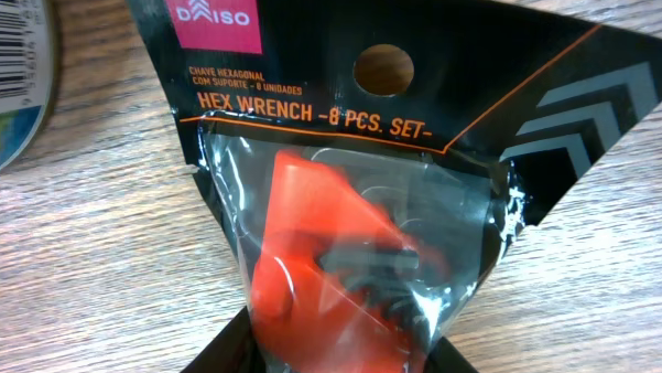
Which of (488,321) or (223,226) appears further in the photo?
(488,321)

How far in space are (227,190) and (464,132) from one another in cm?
4.9

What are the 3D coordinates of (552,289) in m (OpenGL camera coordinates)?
(0.065, -0.030, -0.103)

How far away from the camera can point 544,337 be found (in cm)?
11.0

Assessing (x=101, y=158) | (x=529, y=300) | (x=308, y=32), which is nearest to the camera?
(x=308, y=32)

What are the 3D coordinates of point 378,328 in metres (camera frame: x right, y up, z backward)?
(0.009, -0.027, -0.068)

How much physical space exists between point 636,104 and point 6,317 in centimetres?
15.2

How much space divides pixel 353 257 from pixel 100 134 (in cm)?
6.3

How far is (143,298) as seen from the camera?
96mm

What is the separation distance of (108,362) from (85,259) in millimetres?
34

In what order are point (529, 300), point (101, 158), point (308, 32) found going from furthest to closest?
point (529, 300)
point (101, 158)
point (308, 32)

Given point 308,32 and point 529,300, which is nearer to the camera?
point 308,32

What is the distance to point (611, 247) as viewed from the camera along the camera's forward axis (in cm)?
10.0

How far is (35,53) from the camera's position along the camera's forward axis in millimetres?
69

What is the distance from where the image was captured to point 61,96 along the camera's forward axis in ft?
0.252

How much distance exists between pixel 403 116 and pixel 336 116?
0.013 meters

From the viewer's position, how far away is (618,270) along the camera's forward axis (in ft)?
0.336

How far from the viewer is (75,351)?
3.96 inches

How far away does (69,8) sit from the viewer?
0.234ft

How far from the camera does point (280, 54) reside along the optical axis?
64 mm

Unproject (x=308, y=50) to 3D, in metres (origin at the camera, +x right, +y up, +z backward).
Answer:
(-0.004, 0.024, -0.064)

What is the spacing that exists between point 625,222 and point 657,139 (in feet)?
0.076
